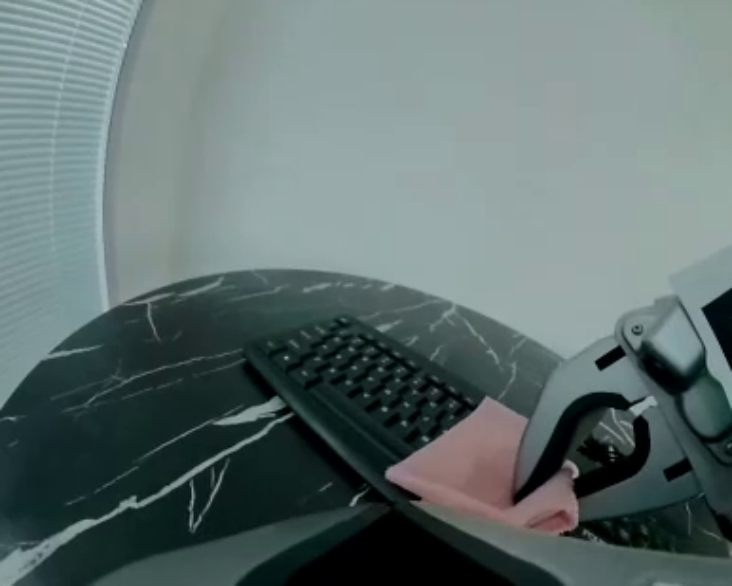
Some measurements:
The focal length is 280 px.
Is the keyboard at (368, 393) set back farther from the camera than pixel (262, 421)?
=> yes
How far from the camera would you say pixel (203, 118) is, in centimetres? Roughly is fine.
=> 88 cm
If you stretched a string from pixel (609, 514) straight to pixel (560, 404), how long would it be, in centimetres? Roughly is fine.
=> 7 cm
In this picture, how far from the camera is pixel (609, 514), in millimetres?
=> 85 mm
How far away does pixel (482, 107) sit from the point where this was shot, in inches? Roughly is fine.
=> 28 in
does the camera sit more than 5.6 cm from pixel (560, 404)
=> yes
